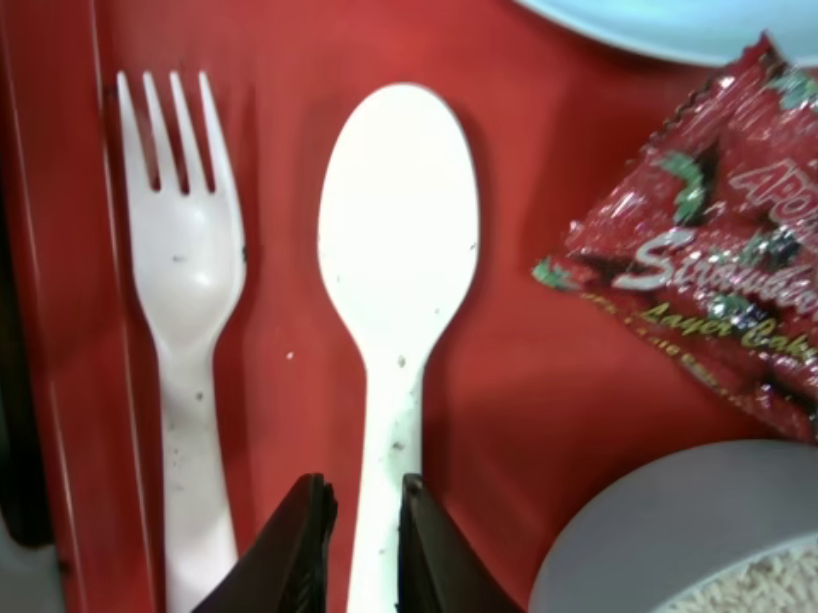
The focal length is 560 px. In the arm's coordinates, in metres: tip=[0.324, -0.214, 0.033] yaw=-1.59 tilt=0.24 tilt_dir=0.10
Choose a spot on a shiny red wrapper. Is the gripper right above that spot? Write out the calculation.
Shiny red wrapper: at (737, 252)
Where the gripper would land: (365, 426)
Error right in the picture ≈ 0.074 m
Error up in the picture ≈ 0.040 m
Picture right, in the arm's axes = (cos(yaw), sin(yaw)) = (cos(-1.59), sin(-1.59)) = (-0.019, -1.000)
Picture up, in the arm's axes = (-sin(yaw), cos(yaw)) = (1.000, -0.019)
Move = error right × picture right + error up × picture up = 0.074 × (-0.019, -1.000) + 0.040 × (1.000, -0.019) = (0.039, -0.075) m
New position = tip + move = (0.324, -0.214) + (0.039, -0.075) = (0.363, -0.289) m
Length of the move = √(0.039² + (-0.075)²) = 0.085 m
Lined up (within 0.02 m)? 0.085 ≥ 0.02, so no
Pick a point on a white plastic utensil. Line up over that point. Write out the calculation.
White plastic utensil: at (401, 194)
Where the gripper would land: (365, 426)
Error right in the picture ≈ 0.007 m
Error up in the picture ≈ 0.051 m
Picture right, in the arm's axes = (cos(yaw), sin(yaw)) = (cos(-1.59), sin(-1.59)) = (-0.019, -1.000)
Picture up, in the arm's axes = (-sin(yaw), cos(yaw)) = (1.000, -0.019)
Move = error right × picture right + error up × picture up = 0.007 × (-0.019, -1.000) + 0.051 × (1.000, -0.019) = (0.051, -0.008) m
New position = tip + move = (0.324, -0.214) + (0.051, -0.008) = (0.375, -0.222) m
Length of the move = √(0.051² + (-0.008)²) = 0.052 m
Lined up already (within 0.02 m)? 0.052 ≥ 0.02, so no
